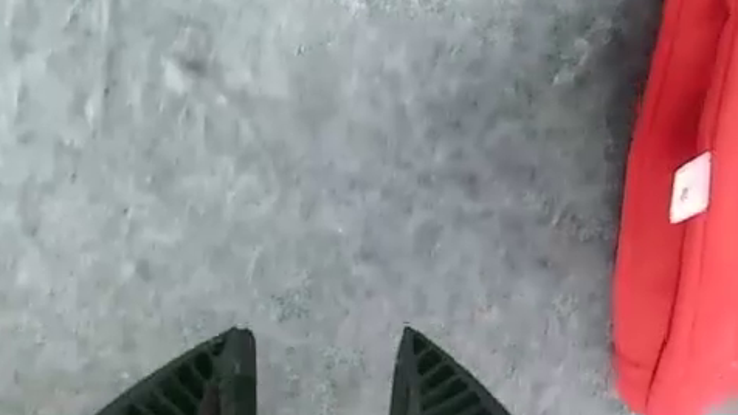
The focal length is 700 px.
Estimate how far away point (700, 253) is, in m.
0.197
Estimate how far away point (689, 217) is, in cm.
19.4
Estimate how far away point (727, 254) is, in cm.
19.7
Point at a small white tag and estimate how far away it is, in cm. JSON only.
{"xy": [690, 186], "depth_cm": 18.6}
